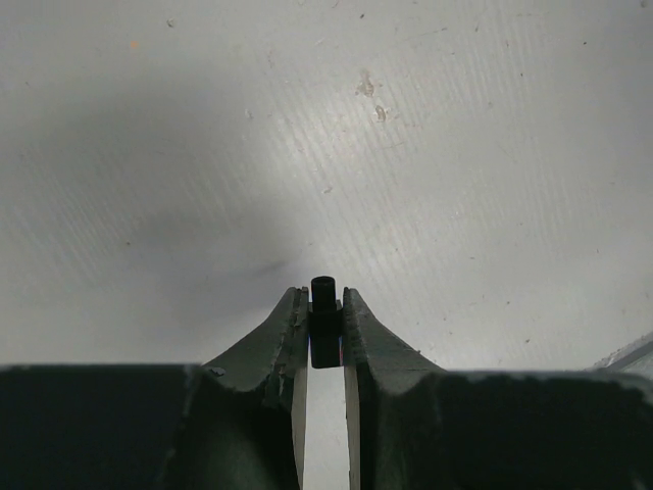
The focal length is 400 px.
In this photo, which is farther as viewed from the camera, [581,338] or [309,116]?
[581,338]

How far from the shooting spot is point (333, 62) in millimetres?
169

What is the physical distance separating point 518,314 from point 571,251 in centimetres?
4.5

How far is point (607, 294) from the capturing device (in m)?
0.23

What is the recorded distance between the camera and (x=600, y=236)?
0.22 metres

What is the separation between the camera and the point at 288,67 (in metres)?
0.17

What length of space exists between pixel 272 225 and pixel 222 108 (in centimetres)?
5.3

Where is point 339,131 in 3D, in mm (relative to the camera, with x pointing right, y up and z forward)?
(5, 52, 176)

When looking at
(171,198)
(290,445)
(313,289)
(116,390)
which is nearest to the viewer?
(116,390)

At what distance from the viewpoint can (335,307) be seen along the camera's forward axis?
14.6 cm

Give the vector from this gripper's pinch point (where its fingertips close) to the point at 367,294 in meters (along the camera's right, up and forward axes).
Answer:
(0.020, -0.004, 0.048)

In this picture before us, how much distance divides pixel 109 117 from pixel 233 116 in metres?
0.05

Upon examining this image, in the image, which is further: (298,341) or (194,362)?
(194,362)

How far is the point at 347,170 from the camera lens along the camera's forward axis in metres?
0.18

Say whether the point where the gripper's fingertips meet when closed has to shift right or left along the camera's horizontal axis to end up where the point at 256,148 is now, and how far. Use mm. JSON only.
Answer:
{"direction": "left", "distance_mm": 30}

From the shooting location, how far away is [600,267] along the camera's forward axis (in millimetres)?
226

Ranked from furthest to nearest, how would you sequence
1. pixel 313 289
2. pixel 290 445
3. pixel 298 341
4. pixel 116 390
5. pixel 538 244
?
pixel 538 244
pixel 313 289
pixel 298 341
pixel 290 445
pixel 116 390

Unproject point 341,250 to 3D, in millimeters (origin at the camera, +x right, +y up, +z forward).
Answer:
(7, -1, 189)

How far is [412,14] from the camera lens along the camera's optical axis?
0.562 ft

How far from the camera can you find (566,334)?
0.761 ft

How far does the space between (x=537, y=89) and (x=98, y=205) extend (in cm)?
20.6

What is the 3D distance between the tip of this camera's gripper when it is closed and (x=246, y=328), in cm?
5.7

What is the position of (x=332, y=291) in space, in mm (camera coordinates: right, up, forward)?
(2, -15, 145)

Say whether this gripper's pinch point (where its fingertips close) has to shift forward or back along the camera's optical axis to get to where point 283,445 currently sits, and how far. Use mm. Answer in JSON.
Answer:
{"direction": "back", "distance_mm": 84}

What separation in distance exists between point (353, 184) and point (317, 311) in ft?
0.22

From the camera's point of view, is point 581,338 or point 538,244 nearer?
point 538,244

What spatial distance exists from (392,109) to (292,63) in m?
0.05
